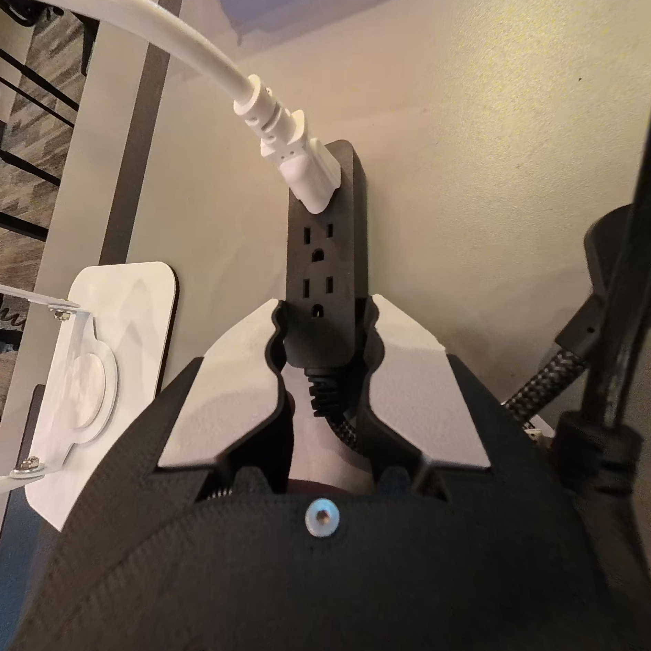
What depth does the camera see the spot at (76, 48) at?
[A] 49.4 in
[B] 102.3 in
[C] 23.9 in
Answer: B
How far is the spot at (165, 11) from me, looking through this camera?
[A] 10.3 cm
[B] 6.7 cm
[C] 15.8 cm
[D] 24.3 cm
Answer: B
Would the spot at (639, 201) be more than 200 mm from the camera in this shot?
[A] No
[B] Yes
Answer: A
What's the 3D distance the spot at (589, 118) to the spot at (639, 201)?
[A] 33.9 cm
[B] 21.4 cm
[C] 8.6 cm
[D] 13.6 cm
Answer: C
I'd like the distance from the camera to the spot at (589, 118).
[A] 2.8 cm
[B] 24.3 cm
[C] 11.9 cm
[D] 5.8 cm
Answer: C
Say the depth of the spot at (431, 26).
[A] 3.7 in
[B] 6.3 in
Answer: B
